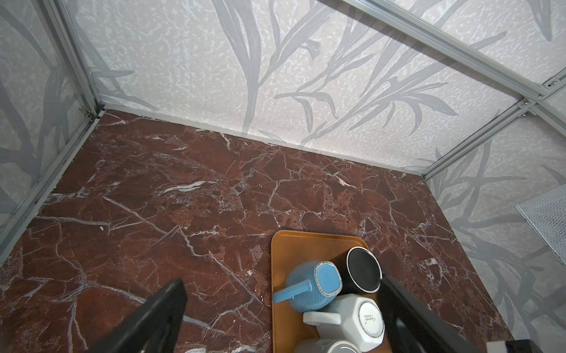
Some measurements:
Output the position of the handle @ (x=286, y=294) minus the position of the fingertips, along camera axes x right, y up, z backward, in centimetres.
[0.8, -14.2, -24.9]
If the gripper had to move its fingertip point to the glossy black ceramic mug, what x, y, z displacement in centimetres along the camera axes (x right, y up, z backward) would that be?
[14.7, -10.8, -29.4]
